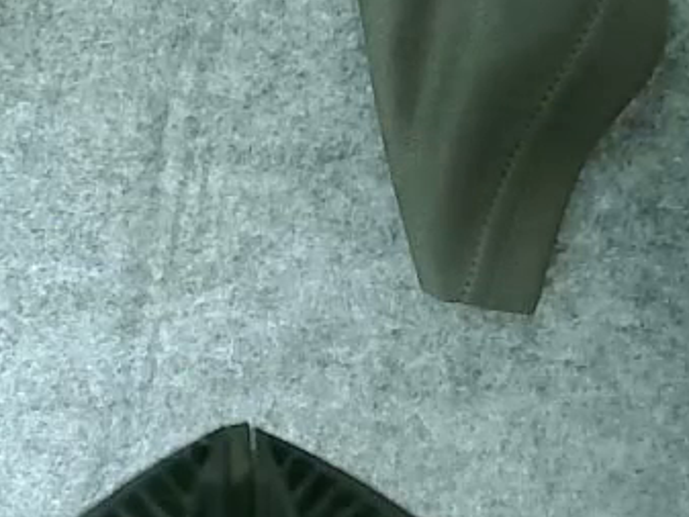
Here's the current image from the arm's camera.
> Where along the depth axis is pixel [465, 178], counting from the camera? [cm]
21.6 cm, roughly.
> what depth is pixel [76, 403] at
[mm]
Depth: 236 mm.
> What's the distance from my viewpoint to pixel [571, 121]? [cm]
I'd estimate 21.4 cm.
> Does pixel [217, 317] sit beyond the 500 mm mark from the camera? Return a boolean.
False
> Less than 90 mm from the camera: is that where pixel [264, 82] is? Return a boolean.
False
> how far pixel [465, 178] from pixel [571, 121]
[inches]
That's roughly 1.1 in.
